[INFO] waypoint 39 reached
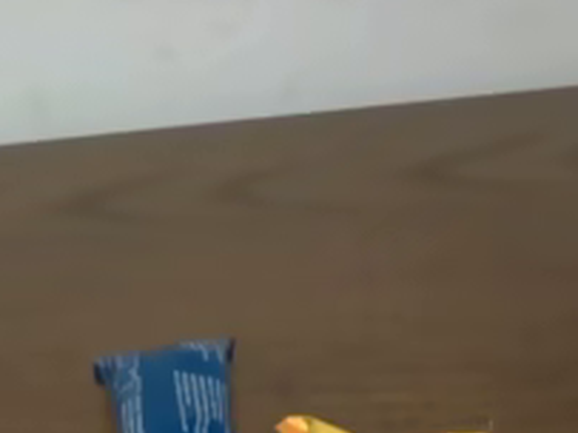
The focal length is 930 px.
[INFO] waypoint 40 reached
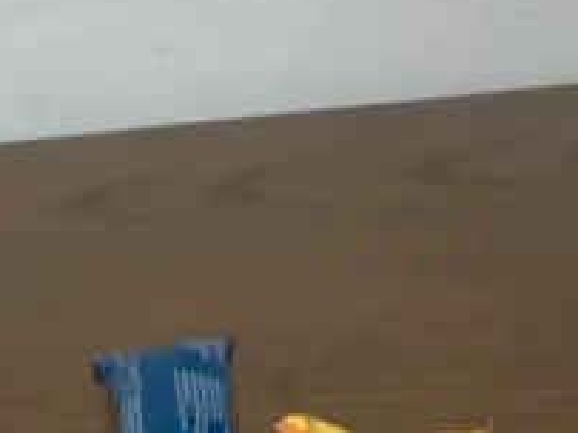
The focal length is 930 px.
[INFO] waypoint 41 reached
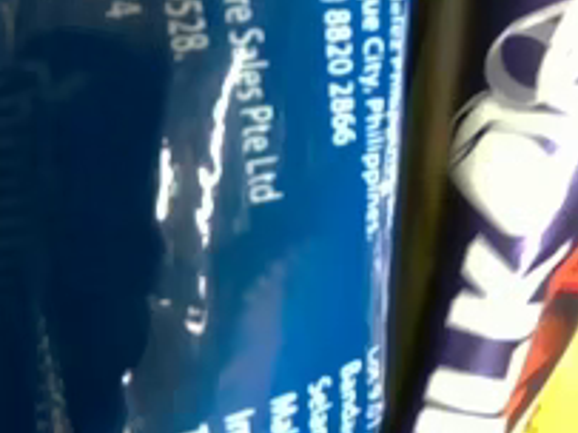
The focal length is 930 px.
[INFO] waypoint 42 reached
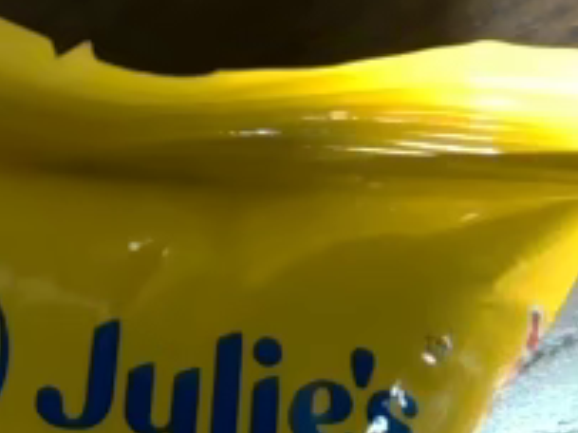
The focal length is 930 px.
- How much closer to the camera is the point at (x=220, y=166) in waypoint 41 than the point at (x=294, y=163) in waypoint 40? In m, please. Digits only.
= 0.50
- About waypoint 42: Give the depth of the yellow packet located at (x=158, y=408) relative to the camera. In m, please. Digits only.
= 0.06
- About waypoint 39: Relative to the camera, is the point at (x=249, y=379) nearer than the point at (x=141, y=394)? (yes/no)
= no
